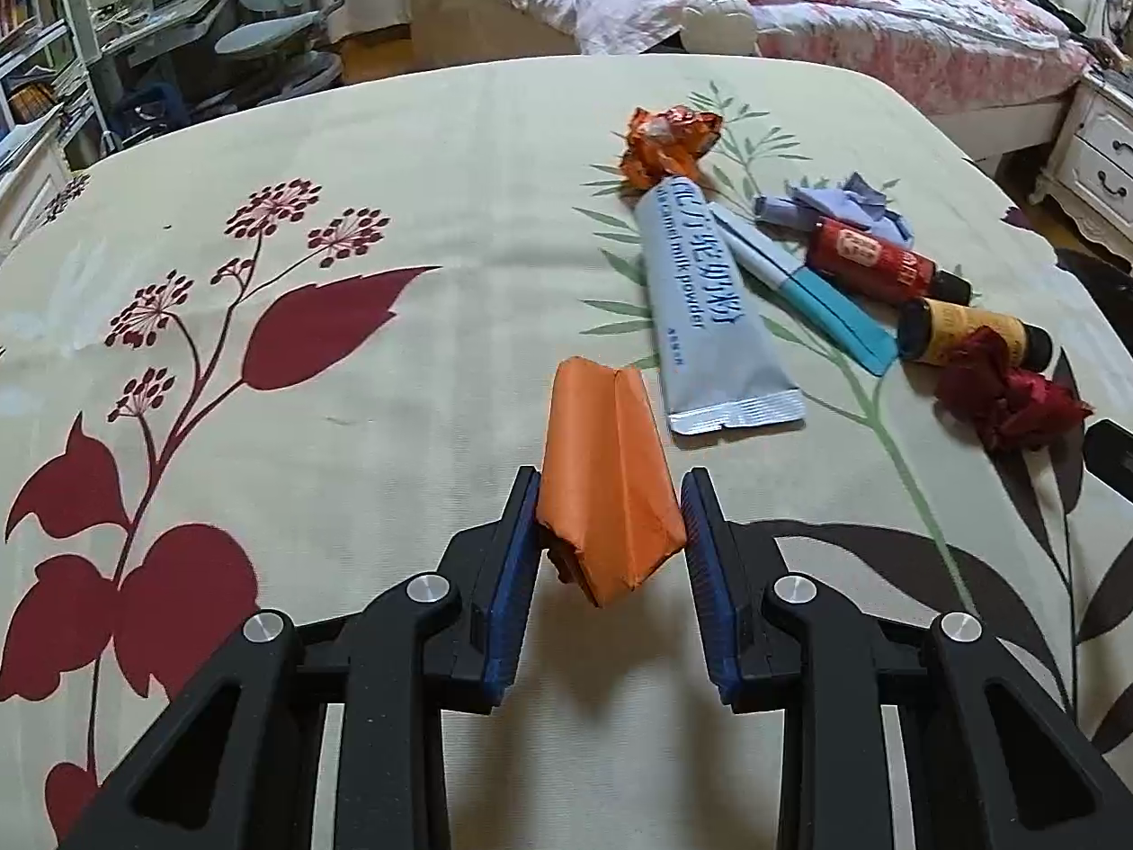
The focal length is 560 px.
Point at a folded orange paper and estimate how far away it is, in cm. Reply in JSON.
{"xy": [596, 433], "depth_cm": 11.4}
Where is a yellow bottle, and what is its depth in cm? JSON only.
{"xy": [963, 329], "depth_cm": 16.9}
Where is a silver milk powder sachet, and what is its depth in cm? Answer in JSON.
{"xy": [708, 299], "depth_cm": 17.6}
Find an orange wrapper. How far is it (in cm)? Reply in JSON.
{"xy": [666, 141], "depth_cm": 22.1}
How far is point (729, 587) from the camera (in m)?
0.081
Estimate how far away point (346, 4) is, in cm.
209.5
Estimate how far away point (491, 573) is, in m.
0.084
